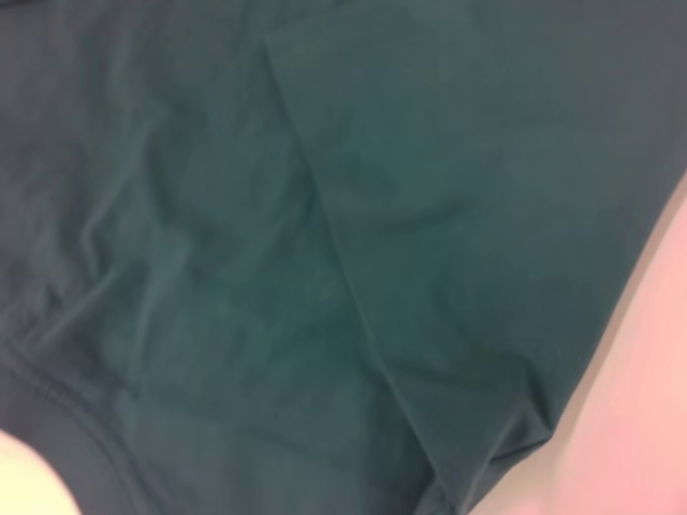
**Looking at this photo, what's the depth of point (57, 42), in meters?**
0.29

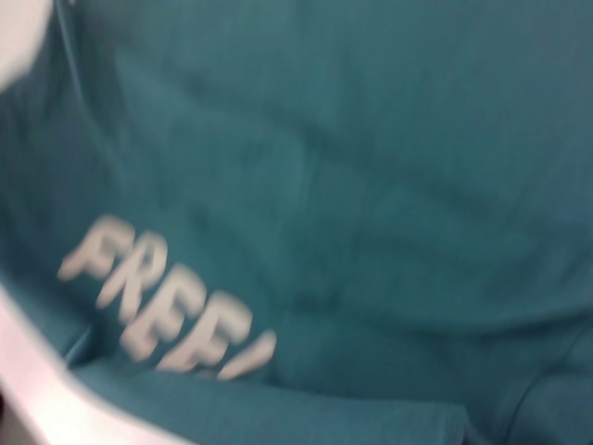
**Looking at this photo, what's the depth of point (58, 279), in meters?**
0.43

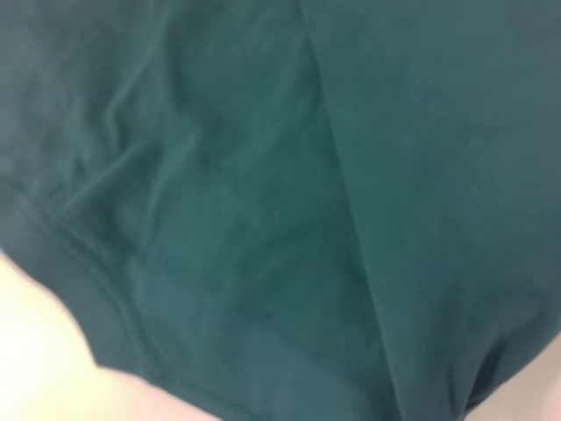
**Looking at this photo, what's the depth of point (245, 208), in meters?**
0.23

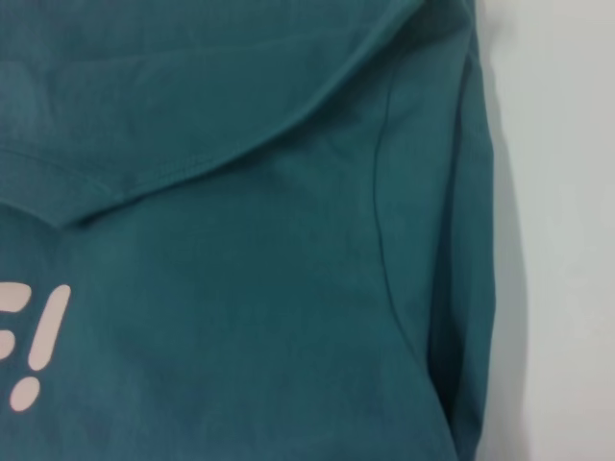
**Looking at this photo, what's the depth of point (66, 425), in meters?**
0.23

